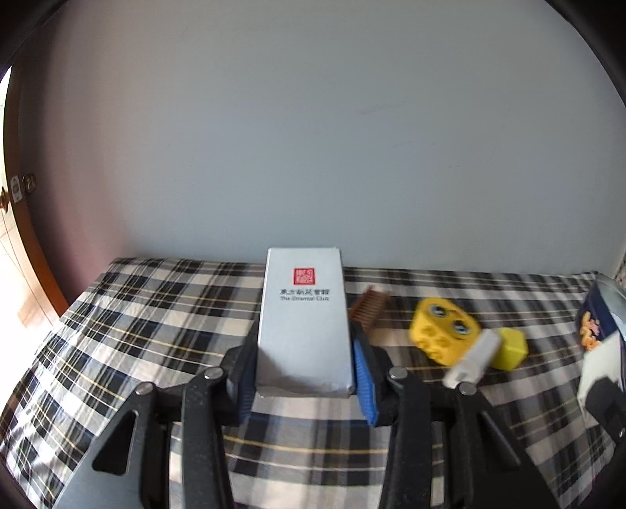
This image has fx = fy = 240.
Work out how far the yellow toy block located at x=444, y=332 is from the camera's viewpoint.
0.161 m.
